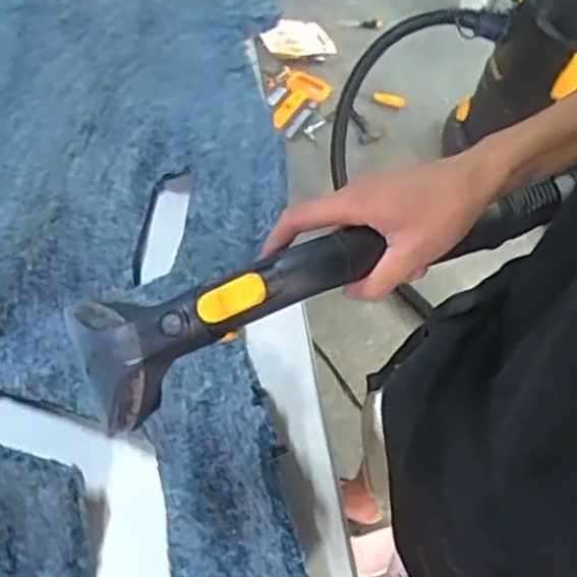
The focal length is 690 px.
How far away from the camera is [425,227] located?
43.7 centimetres

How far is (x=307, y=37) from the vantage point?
7.162 feet

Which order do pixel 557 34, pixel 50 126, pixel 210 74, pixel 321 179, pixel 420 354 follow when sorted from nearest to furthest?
pixel 420 354, pixel 50 126, pixel 210 74, pixel 557 34, pixel 321 179

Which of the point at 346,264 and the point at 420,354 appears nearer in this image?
the point at 346,264

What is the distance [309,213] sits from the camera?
0.452 m

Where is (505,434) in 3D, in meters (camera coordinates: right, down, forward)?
(0.127, 0.085, 0.400)

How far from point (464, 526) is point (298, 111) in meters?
1.698

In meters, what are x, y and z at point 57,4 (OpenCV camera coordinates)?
(-0.318, -0.389, 0.968)

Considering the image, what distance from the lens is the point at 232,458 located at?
626 mm

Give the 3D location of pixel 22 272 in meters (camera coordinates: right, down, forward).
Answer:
(-0.270, -0.016, 0.695)

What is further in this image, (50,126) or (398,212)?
(50,126)

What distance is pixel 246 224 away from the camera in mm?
771

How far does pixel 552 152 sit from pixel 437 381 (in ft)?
0.704

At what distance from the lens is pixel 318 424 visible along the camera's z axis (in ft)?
2.240

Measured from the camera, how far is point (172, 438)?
630mm

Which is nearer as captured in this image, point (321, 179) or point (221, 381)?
point (221, 381)

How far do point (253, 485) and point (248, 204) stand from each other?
33.0 cm

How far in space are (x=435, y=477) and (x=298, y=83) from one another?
5.693ft

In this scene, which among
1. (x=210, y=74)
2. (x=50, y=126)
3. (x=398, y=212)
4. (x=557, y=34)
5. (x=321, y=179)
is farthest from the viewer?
(x=321, y=179)

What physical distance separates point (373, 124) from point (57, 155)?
140.0 cm

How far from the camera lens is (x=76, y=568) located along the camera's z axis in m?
0.568

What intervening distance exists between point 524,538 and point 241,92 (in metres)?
0.673

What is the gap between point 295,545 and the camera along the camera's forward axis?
55.0 centimetres
